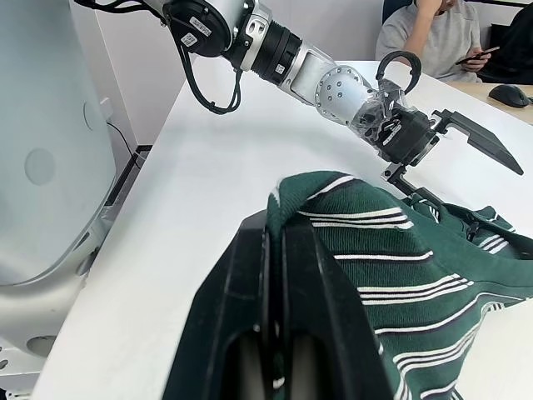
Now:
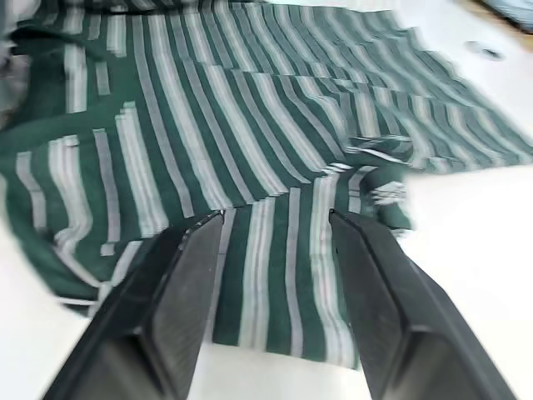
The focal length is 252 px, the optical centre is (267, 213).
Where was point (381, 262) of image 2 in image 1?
on the gripper
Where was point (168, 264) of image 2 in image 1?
on the gripper
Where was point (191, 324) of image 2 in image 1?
on the gripper
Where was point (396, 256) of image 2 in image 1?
on the gripper
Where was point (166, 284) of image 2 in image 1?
on the gripper
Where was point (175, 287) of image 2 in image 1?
on the gripper
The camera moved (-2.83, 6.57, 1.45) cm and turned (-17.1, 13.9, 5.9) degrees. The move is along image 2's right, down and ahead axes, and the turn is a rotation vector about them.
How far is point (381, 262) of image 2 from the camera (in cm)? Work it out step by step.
Same point in image 1: it moves with the camera, so can't triangulate
Depth by eye ≈ 6.2 cm
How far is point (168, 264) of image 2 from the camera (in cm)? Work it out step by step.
Same point in image 1: it moves with the camera, so can't triangulate
Depth by eye ≈ 6.3 cm
